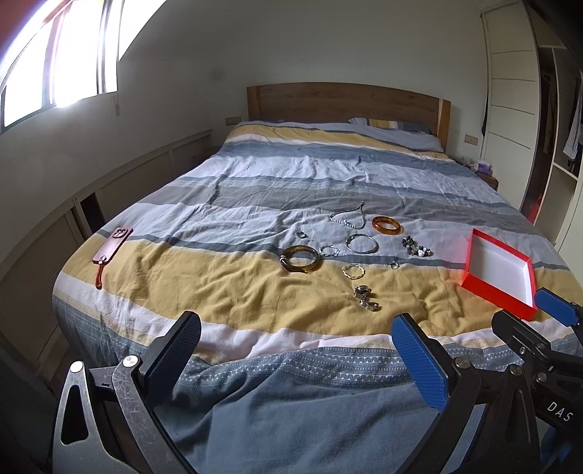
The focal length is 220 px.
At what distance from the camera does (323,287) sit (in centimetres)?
36.7

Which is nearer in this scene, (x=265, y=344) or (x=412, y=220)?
(x=265, y=344)

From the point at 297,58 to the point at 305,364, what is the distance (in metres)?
2.17

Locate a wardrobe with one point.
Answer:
(510, 109)

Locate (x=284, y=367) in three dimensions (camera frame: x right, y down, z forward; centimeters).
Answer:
(-1.4, 13.6, 23.0)

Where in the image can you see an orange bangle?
(387, 225)

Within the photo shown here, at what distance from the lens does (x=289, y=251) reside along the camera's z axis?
456 millimetres

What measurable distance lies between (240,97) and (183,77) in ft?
1.98

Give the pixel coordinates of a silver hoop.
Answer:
(362, 243)

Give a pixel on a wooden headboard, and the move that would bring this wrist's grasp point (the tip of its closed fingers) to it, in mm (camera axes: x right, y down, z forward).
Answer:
(346, 102), offset (431, -1283, 1470)

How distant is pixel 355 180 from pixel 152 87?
1.57 m

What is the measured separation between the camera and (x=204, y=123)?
1827mm

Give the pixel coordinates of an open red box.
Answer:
[499,277]

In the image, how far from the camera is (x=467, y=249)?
1.463 feet

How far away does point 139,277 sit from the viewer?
377 mm

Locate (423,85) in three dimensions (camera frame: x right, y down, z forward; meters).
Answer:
(1.132, -1.456, 1.366)

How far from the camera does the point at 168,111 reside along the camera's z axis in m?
1.30

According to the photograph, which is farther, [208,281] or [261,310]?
[208,281]

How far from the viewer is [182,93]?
138.1 centimetres

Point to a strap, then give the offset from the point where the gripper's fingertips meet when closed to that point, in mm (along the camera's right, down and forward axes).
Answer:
(112,248), offset (-521, -34, 347)

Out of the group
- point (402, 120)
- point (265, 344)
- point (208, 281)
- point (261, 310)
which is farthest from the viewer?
point (402, 120)

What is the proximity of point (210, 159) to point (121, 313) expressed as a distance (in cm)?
100.0

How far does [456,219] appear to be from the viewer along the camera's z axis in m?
0.57
